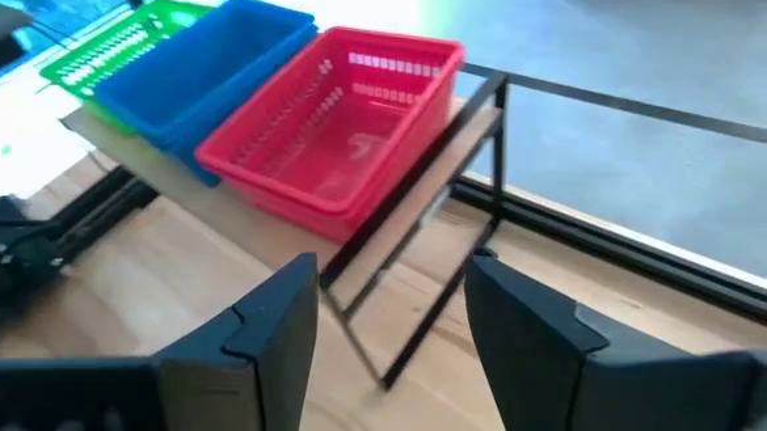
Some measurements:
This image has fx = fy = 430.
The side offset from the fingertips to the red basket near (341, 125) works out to 0.022 m left.
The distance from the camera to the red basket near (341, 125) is 0.347 m.
